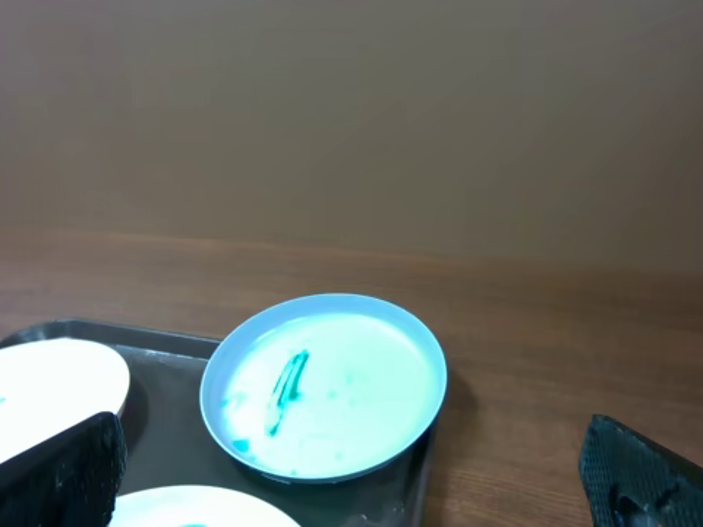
* **pixel 438,374 depth value:** 35.1 centimeters
* **pixel 125,116 range from camera:** 63.8 centimeters
* **pixel 547,453 vs pixel 529,103 nearer:** pixel 547,453
* **farther object (pixel 444,116 | pixel 640,398):** pixel 444,116
* **distance between pixel 640,398 and pixel 547,453:** 10.6 centimeters
